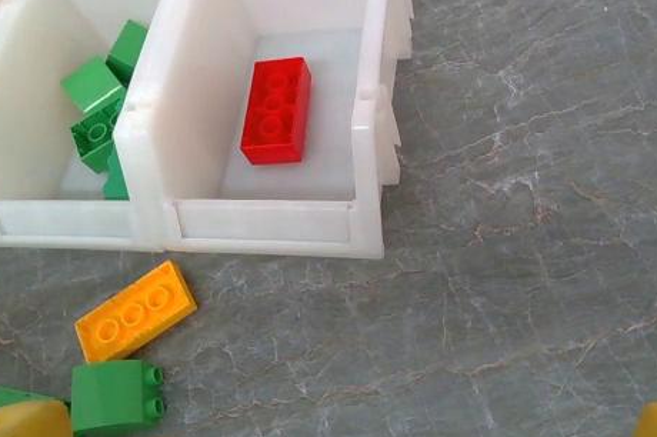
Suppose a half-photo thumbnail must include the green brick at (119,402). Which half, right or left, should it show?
left
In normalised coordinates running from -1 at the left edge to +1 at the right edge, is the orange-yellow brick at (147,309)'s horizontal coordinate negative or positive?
negative
